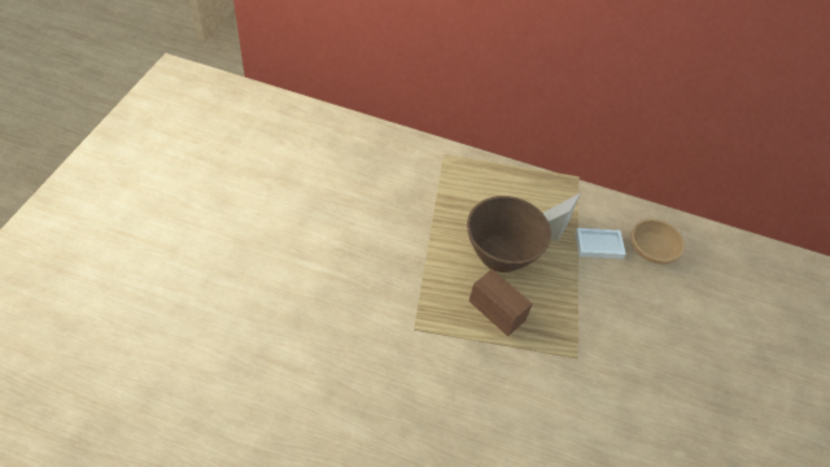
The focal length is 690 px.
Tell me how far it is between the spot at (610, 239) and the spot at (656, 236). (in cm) 8.6 cm.
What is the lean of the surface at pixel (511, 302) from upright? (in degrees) 90 deg.
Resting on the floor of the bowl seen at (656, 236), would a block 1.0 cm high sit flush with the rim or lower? Yes.
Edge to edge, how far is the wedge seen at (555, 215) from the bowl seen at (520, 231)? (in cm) 2.9 cm.
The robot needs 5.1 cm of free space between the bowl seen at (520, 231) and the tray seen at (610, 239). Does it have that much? Yes.
